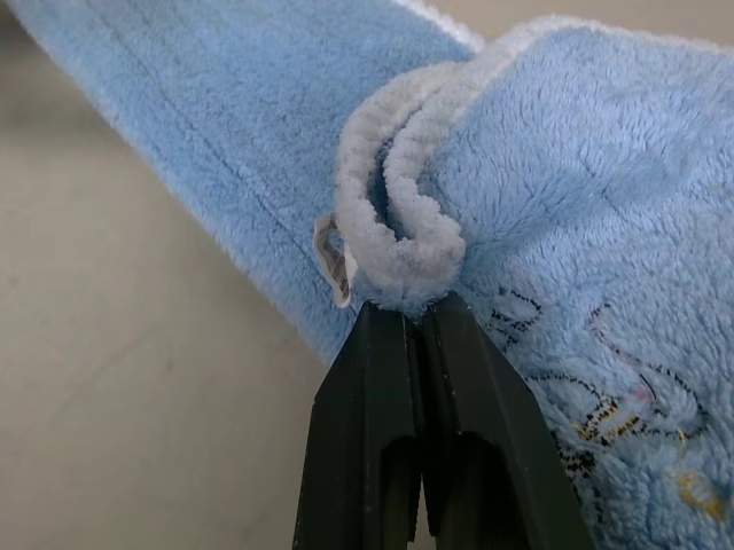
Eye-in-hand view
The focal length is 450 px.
The white corded edging at (396, 228) is how far from the camera? Round it.
Answer:
The camera is 9 cm from the white corded edging at (396, 228).
How far away does pixel (204, 309) sit from the point where this was shot? Round it.
Answer:
The depth is 12 cm.
Quick check: how far is the white corded edging at (396, 228) from pixel (65, 226)? Round it.
Answer:
They're about 11 cm apart.
camera to pixel (611, 288) distance pls
Round it.
Answer:
It's roughly 9 cm from the lens.
What is the distance between the camera and pixel (382, 374)? Round it.
Answer:
Approximately 7 cm.
In the actual world, pixel (595, 356) is how far from pixel (382, 374)? Round it.
Answer:
Close to 5 cm.
How far away from the viewer does pixel (65, 226) sit? Round it.
Answer:
That's 13 cm.
